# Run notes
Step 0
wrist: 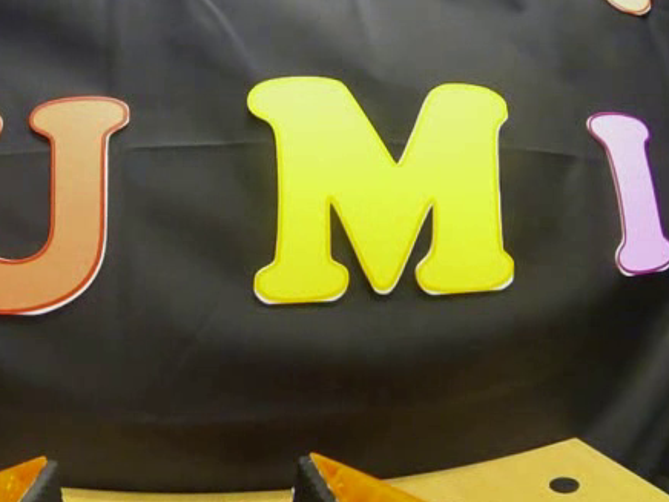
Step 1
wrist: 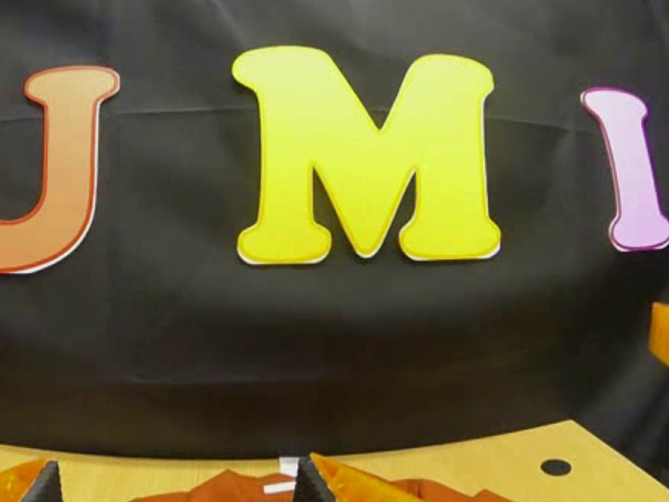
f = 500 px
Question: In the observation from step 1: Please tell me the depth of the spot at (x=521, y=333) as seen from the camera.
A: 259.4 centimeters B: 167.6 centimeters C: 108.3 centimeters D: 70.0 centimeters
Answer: D

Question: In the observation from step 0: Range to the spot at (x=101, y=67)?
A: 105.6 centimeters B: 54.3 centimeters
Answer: B

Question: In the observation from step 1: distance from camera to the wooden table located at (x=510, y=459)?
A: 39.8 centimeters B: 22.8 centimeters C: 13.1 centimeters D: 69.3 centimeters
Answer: D

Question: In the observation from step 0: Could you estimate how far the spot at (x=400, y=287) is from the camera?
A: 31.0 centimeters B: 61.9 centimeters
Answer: B

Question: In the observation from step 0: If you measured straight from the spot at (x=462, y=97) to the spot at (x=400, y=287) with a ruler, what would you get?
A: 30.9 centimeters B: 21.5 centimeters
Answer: A

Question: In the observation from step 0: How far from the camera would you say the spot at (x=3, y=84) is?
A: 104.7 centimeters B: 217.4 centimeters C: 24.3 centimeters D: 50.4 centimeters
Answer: D

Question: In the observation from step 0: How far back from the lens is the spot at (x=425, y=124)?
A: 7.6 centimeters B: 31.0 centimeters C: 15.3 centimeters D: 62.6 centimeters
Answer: D

